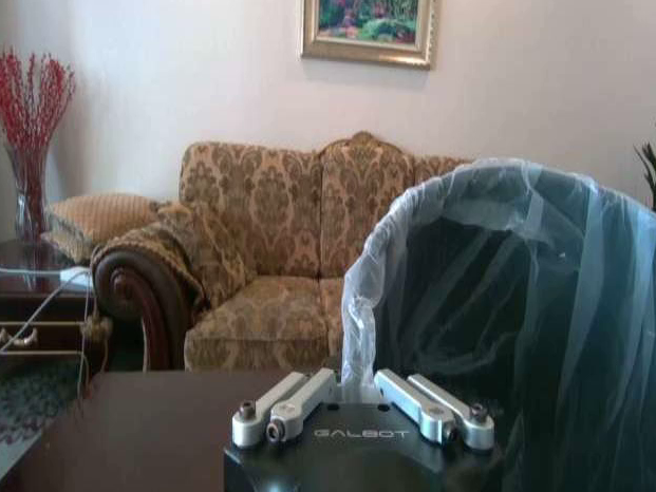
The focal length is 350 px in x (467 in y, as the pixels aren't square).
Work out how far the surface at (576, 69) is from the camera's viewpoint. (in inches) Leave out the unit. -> 89.3
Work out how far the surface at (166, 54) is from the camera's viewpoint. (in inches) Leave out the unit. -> 79.6
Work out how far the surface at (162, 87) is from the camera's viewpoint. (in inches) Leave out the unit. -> 80.3
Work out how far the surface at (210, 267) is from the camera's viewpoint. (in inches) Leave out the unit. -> 56.5
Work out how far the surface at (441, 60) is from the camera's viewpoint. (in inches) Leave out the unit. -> 86.0
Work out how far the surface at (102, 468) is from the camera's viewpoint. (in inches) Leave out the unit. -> 24.0
